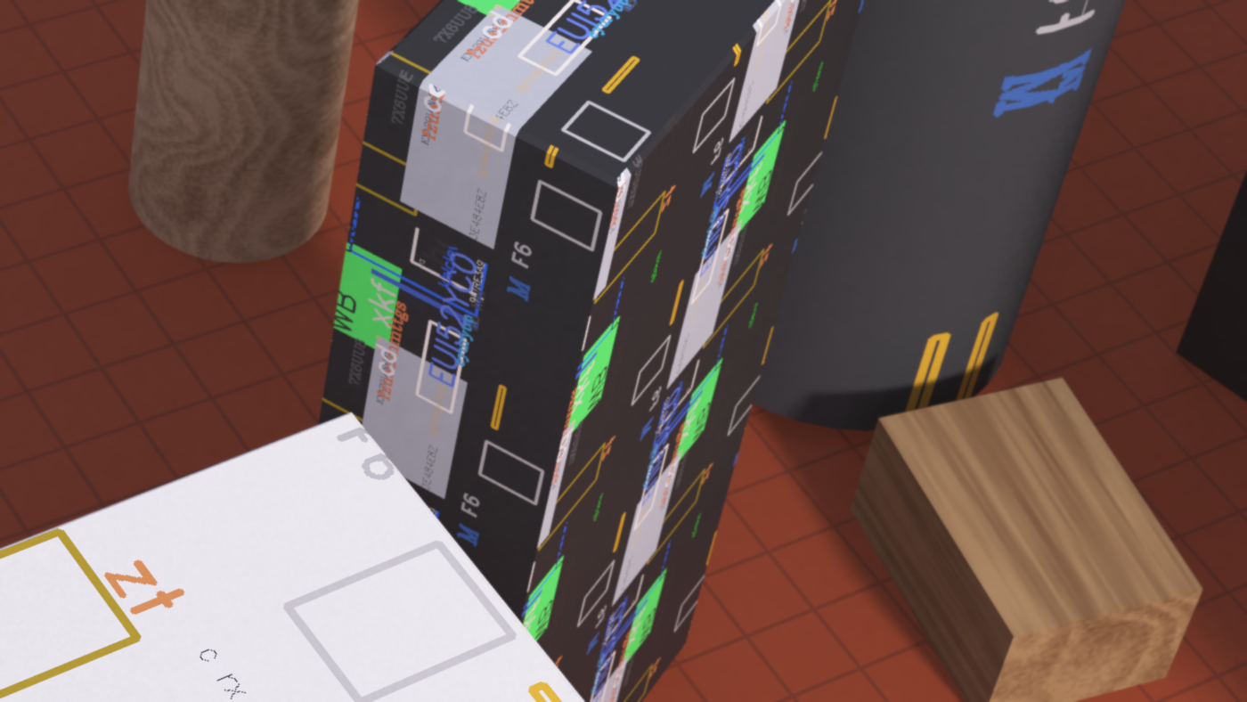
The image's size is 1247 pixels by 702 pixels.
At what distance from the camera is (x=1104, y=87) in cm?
80.5

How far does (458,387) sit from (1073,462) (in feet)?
0.627

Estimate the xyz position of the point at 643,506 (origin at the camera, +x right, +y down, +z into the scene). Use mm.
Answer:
(3, 25, 593)

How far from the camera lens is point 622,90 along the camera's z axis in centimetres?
50.5

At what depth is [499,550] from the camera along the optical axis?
54.8 centimetres

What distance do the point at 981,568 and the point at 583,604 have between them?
106 millimetres

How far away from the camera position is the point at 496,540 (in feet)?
1.794

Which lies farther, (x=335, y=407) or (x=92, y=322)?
(x=92, y=322)

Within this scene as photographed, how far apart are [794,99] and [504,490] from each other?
0.074 meters

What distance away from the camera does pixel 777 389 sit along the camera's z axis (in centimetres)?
70.8

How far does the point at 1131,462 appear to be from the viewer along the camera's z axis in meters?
0.728

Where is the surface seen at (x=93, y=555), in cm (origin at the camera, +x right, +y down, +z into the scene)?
(-5.6, 2.2, 39.7)

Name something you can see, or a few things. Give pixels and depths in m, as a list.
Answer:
- block (1023, 547): 0.672 m

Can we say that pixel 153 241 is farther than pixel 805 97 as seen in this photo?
Yes

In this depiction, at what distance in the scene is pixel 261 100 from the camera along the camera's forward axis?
0.695 meters

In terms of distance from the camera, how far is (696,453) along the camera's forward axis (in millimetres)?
610

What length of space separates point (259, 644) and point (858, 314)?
311mm

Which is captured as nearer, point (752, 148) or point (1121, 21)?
point (752, 148)
